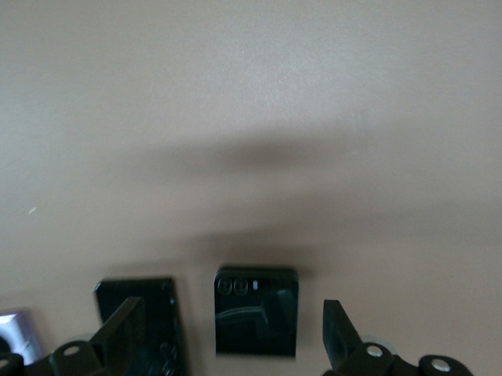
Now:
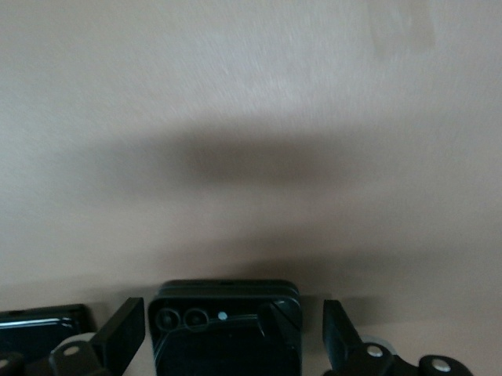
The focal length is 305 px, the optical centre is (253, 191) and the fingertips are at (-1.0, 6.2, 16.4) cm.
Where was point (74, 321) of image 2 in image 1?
[168, 287]
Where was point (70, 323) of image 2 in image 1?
[167, 288]
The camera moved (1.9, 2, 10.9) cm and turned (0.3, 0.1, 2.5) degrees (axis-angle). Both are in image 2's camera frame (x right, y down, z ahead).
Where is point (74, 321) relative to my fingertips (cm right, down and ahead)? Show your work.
Match in image 1: (168, 287)
Lens distortion: small
With the camera's turn undone = (168, 287) rotated by (-0.3, -0.1, -2.5) degrees = (172, 292)
Parallax in x = 172 - 74 = 98 px
Pixels from centre = 172 - 253 = -81 px
Depth = (focal length · move right - pixels from centre · move ahead) / parallax = (305 · 1.9 - (-81) · 10.9) / 98 = (579.5 - (-882.9)) / 98 = 1462.4 / 98 = 14.9 cm
Right of the camera = (x - centre x) · depth / focal length = (74 - 253) · 14.9 / 305 = -8.7 cm
Down from the camera = (y - centre y) · depth / focal length = (321 - 191) · 14.9 / 305 = 6.4 cm
From the fingertips = (right, down, depth) - fingertips = (-8.7, 6.4, 14.9) - (-1.0, 6.2, 16.4) = (-7.7, 0.2, -1.5) cm
Would closing now pinch that exact spot? no
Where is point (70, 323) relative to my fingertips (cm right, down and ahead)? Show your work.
Match in image 1: (167, 288)
Lens distortion: small
With the camera's turn undone = (167, 288) rotated by (-0.3, -0.1, -2.5) degrees = (171, 293)
Parallax in x = 171 - 70 = 101 px
Pixels from centre = 171 - 253 = -82 px
Depth = (focal length · move right - pixels from centre · move ahead) / parallax = (305 · 1.9 - (-82) · 10.9) / 101 = (579.5 - (-893.8)) / 101 = 1473.3 / 101 = 14.6 cm
Right of the camera = (x - centre x) · depth / focal length = (70 - 253) · 14.6 / 305 = -8.8 cm
Down from the camera = (y - centre y) · depth / focal length = (323 - 191) · 14.6 / 305 = 6.3 cm
From the fingertips = (right, down, depth) - fingertips = (-8.8, 6.3, 14.6) - (-1.0, 6.2, 16.4) = (-7.8, 0.1, -1.8) cm
Would closing now pinch that exact spot? no
